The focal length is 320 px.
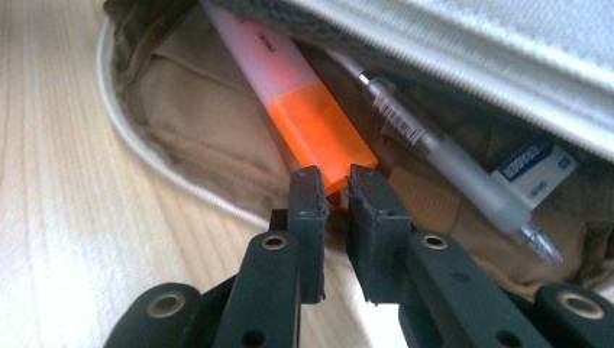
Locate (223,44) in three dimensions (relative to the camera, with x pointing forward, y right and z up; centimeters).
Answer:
(14.3, -3.8, 5.9)

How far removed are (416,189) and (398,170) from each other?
0.011 metres

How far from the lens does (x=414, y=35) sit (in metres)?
0.070

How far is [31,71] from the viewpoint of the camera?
0.490ft

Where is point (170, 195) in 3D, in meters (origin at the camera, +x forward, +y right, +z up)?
(0.125, -0.054, -0.009)

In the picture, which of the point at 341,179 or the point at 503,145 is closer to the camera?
the point at 341,179

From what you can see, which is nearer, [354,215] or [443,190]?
[354,215]

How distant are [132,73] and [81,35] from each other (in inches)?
2.23

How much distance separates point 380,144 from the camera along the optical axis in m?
0.130

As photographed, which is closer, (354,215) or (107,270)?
(354,215)

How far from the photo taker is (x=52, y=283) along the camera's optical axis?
109 mm

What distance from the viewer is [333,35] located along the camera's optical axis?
0.310 feet

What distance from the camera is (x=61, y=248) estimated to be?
11.4 centimetres

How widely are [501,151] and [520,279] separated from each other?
5.2cm

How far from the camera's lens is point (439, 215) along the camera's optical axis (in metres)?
0.116

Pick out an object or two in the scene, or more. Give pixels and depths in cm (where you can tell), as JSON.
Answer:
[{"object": "clear pen", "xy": [436, 145]}, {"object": "orange highlighter", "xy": [304, 109], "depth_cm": 10.6}, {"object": "small blue-and-white box", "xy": [530, 170], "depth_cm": 11.8}]

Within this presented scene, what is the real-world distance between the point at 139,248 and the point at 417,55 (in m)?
0.111

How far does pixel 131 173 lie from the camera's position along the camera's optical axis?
0.129 metres
